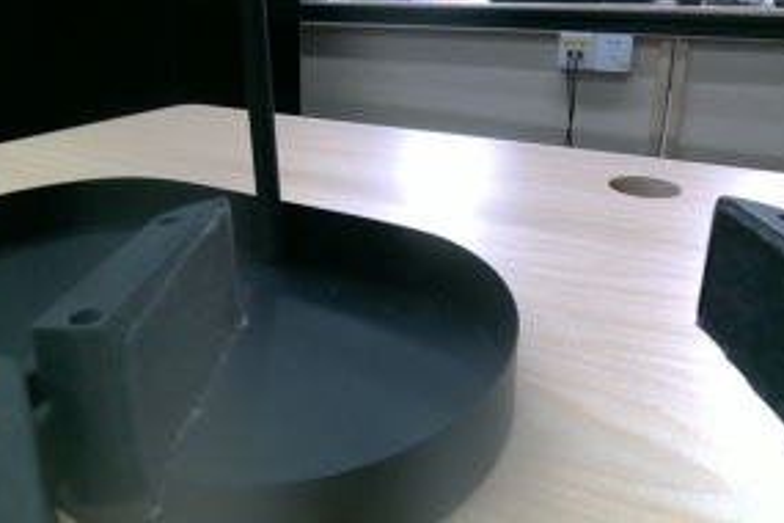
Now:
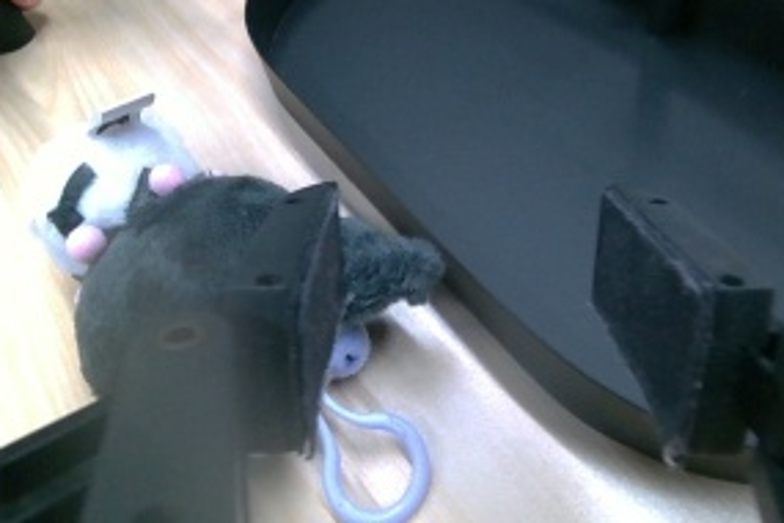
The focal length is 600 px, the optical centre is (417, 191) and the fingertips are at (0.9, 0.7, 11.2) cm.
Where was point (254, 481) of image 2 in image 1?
out of view
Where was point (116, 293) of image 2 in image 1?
out of view
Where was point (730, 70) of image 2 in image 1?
[329, 279]
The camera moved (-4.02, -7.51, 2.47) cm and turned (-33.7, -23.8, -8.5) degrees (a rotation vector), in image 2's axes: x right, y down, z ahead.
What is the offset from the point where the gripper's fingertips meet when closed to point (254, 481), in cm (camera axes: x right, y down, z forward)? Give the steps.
In image 1: out of view, so can't triangulate
Estimated depth: about 16.0 cm
Right of the camera = (x - centre x) * depth / focal length = (254 - 417) * 16.0 / 600 = -4.3 cm
Down from the camera = (y - centre y) * depth / focal length = (481 - 191) * 16.0 / 600 = 7.7 cm
From the fingertips = (right, down, depth) - fingertips = (-4.3, 7.7, 16.0) - (0.9, 0.7, 11.2) = (-5.2, 7.0, 4.8) cm
Between the fingers? no
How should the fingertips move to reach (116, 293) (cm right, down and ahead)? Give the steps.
In image 1: out of view, so can't triangulate
Estimated depth: about 15.1 cm
Right of the camera = (x - centre x) * depth / focal length = (116 - 417) * 15.1 / 600 = -7.6 cm
Down from the camera = (y - centre y) * depth / focal length = (293 - 191) * 15.1 / 600 = 2.6 cm
From the fingertips = (right, down, depth) - fingertips = (-7.6, 2.6, 15.1) - (0.9, 0.7, 11.2) = (-8.5, 1.9, 3.9) cm
Between the fingers? no
